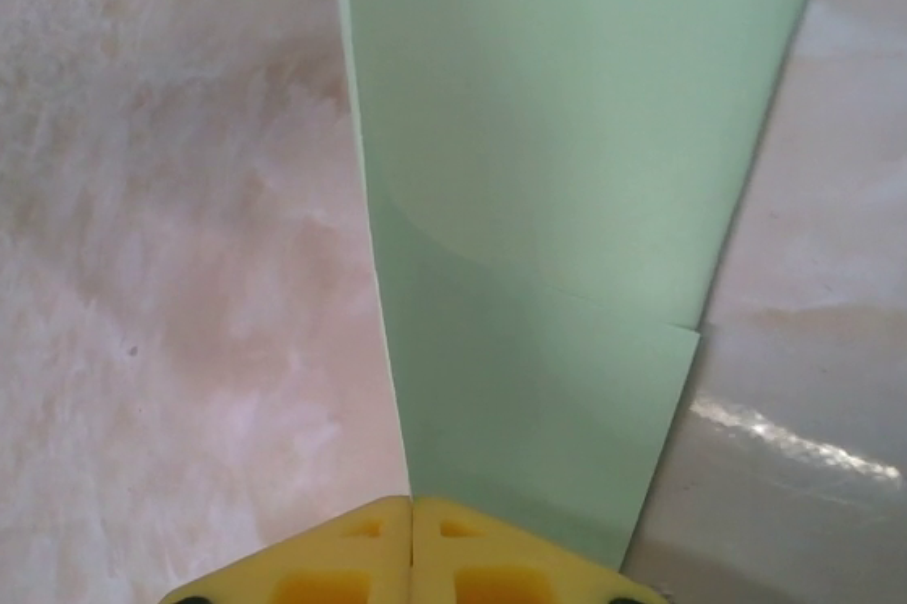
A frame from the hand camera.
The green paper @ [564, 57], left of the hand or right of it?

The green paper @ [564, 57]? right.

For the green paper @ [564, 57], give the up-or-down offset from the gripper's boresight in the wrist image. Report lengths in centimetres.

Approximately 6.0 centimetres up.

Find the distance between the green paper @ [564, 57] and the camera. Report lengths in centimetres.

It's 12.3 centimetres away.

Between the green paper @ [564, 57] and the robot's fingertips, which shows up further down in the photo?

The robot's fingertips are further down in the photo.

